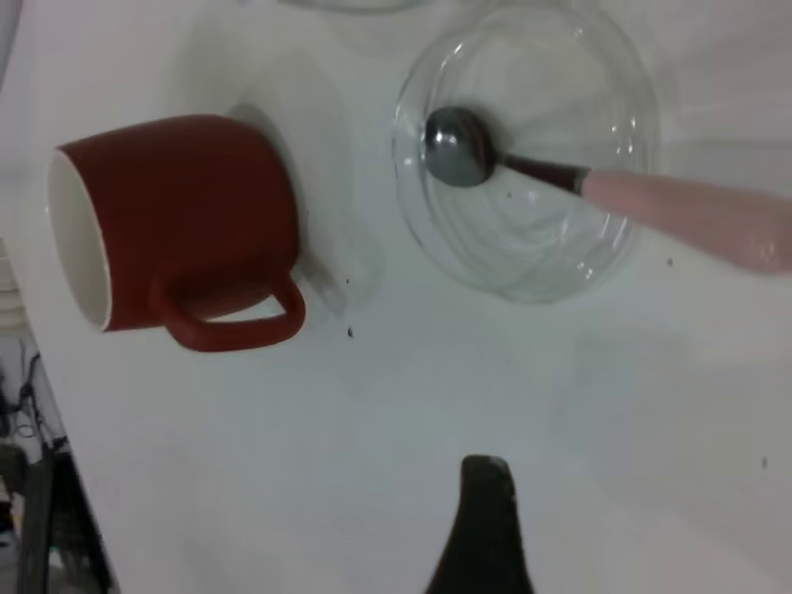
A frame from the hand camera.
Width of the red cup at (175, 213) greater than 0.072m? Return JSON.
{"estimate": true}
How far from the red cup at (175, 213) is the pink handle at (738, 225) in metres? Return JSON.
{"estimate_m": 0.229}
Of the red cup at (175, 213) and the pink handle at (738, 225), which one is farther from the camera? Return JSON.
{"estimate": "red cup"}
